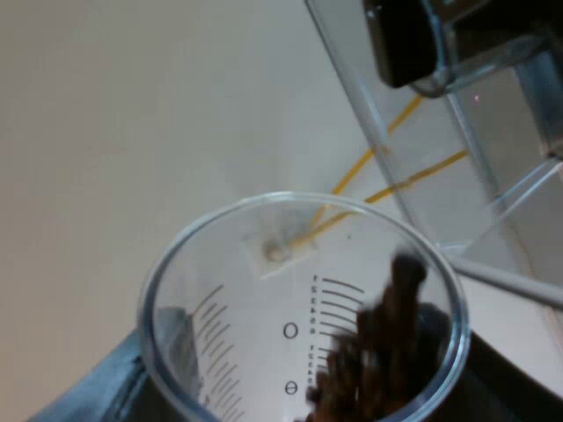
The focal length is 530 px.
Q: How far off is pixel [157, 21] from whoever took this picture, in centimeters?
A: 76.6 centimeters
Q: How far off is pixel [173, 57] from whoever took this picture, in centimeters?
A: 77.7 centimeters
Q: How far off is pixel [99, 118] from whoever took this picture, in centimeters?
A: 77.5 centimeters
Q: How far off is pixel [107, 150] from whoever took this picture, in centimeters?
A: 78.3 centimeters
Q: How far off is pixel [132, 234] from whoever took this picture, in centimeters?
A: 80.5 centimeters
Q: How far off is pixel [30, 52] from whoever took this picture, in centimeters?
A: 74.5 centimeters
